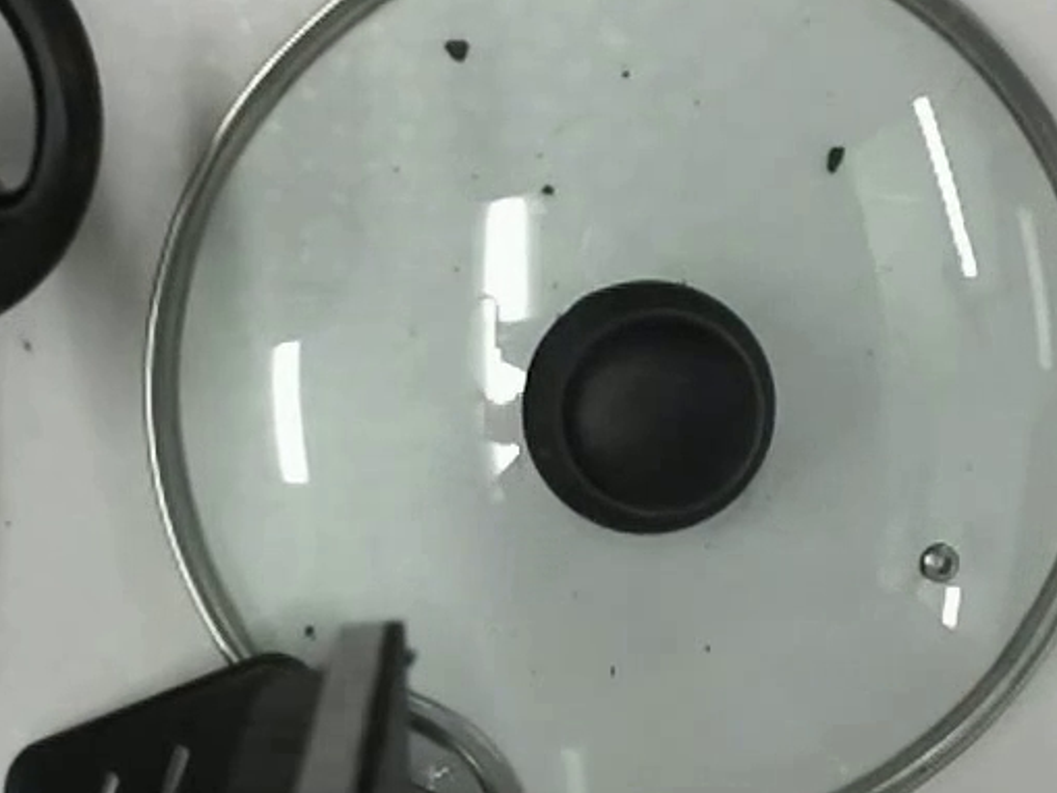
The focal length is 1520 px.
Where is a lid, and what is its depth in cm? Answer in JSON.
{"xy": [642, 324], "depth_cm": 34.8}
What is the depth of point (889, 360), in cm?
39.3
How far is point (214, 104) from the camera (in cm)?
38.5
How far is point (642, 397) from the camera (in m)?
0.35
